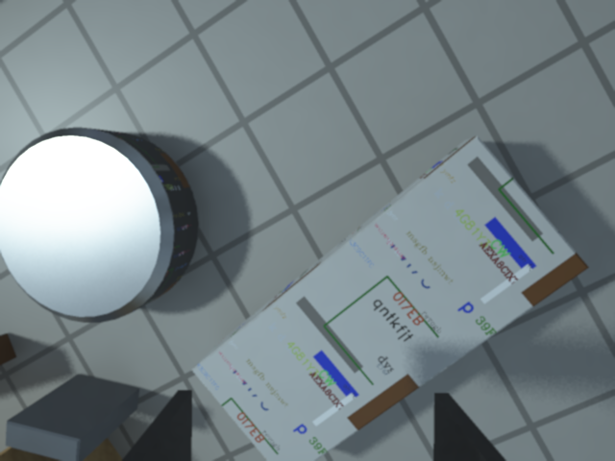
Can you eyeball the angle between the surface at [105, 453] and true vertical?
0°.

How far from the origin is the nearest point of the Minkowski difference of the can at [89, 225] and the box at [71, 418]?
4.2 centimeters.

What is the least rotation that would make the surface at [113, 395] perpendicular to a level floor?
0°.

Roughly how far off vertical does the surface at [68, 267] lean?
90°.

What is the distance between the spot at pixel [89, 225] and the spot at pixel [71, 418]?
8.7 centimeters.

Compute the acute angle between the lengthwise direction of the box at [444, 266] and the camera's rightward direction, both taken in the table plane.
41°.

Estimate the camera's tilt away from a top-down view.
12°.

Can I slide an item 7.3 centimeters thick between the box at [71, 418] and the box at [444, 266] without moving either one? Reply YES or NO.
NO.

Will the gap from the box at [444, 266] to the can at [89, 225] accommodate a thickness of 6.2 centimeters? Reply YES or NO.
NO.

